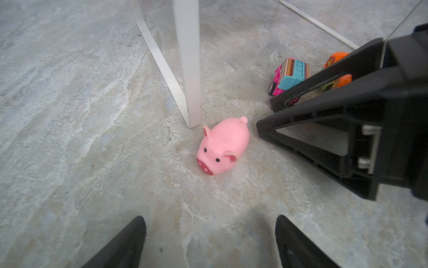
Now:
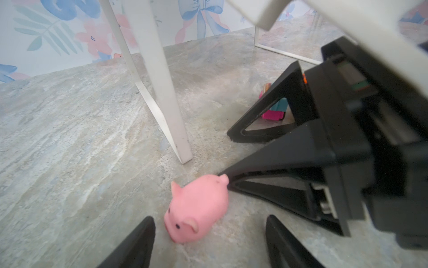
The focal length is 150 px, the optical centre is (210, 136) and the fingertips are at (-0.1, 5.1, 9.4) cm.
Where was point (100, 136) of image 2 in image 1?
[99, 82]
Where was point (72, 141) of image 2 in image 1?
[66, 81]
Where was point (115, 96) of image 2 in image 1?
[112, 34]
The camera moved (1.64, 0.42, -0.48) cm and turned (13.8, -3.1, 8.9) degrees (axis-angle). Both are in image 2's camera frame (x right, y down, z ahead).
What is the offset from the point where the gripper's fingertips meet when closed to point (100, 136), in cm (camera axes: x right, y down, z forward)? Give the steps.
Same point in image 1: (99, 82)
Lens distortion: small
With the camera's turn undone = (99, 82) rotated by (-13.8, 3.1, -8.9) degrees = (111, 137)
Disparity in x = 111 - 100 = 11 px
Pixels from centre = 111 - 210 = -99 px
Depth = (focal length * move right - pixels from centre * move ahead) / disparity = (150 * 1.64 - (-99) * (-0.48)) / 11 = (246 - 47.52) / 11 = 198.48 / 11 = 18.0 cm
Right of the camera = (x - centre x) * depth / focal length = (100 - 210) * 18.0 / 150 = -13.2 cm
Down from the camera = (y - centre y) * depth / focal length = (136 - 136) * 18.0 / 150 = 0.0 cm
From the fingertips = (right, down, depth) - fingertips = (-13.2, 0.0, 18.0) - (-0.1, 5.1, 9.4) = (-13.1, -5.1, 8.6) cm
Between the fingers? no
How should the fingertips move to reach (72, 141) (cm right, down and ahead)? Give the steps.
Same point in image 1: (66, 81)
Lens distortion: small
With the camera's turn undone = (66, 81) rotated by (-13.8, 3.1, -8.9) degrees = (82, 141)
Disparity in x = 82 - 72 = 10 px
Pixels from centre = 82 - 210 = -128 px
Depth = (focal length * move right - pixels from centre * move ahead) / disparity = (150 * 1.64 - (-128) * (-0.48)) / 10 = (246 - 61.44) / 10 = 184.56 / 10 = 18.5 cm
Right of the camera = (x - centre x) * depth / focal length = (72 - 210) * 18.5 / 150 = -17.0 cm
Down from the camera = (y - centre y) * depth / focal length = (141 - 136) * 18.5 / 150 = 0.6 cm
From the fingertips = (right, down, depth) - fingertips = (-17.0, 0.6, 18.5) - (-0.1, 5.1, 9.4) = (-16.9, -4.5, 9.1) cm
Between the fingers? no
